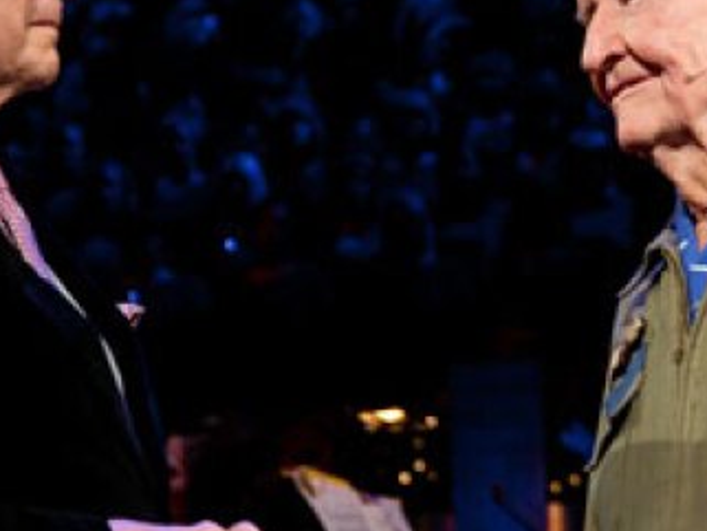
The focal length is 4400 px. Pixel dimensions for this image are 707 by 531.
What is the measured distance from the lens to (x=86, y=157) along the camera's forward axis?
16.7 m

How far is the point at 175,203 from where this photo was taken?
53.5ft

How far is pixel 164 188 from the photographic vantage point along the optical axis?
16.3 meters

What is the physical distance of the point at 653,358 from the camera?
5.06 meters

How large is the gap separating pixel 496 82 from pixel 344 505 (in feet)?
23.7

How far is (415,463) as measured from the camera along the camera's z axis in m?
17.7

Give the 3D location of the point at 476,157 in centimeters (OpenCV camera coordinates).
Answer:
(47, -42, 1693)

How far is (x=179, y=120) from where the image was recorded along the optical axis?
1684 centimetres

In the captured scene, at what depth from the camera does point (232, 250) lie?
1625cm

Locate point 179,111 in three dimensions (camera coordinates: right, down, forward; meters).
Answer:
(-0.67, -0.59, 16.98)

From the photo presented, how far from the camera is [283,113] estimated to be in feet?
56.3

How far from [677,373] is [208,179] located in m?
11.6

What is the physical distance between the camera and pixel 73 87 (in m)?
17.6

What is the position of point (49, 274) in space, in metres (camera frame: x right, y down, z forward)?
(-0.31, 0.01, 4.45)
